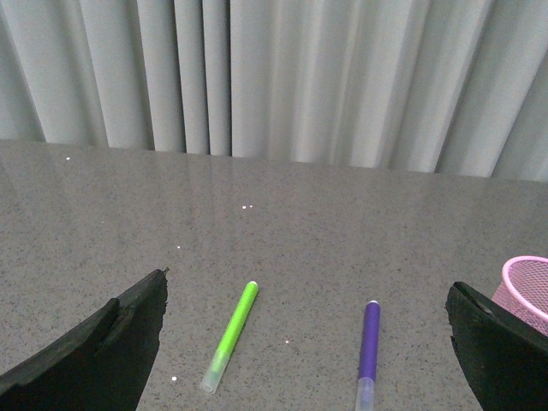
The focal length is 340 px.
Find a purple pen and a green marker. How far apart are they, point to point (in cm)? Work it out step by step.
Purple pen: pixel (372, 318), depth ~ 37.0 cm
Green marker: pixel (225, 348), depth ~ 33.4 cm
Offset in the image plane ~ 15.5 cm
Depth offset = 37.0 - 33.4 = 3.6 cm
Total distance = sqrt(offset in the image plane**2 + depth offset**2) = sqrt(15.5**2 + 3.6**2) = 15.9 cm
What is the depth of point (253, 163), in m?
0.713
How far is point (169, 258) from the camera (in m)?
0.453
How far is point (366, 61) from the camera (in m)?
0.619
